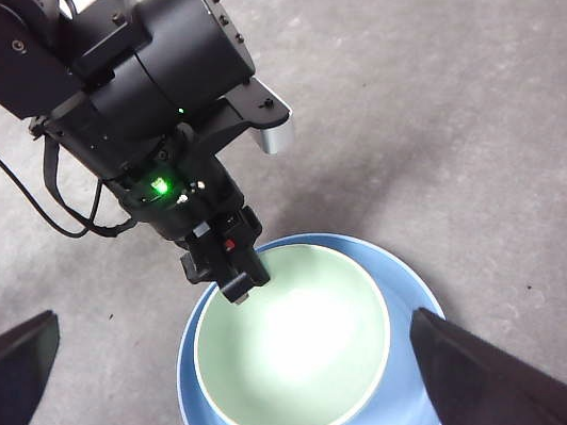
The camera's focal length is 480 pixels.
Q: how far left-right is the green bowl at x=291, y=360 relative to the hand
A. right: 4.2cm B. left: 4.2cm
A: A. right: 4.2cm
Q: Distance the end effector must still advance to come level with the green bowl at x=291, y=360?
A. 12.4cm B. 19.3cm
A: B. 19.3cm
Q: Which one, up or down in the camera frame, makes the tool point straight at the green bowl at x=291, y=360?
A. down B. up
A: A. down
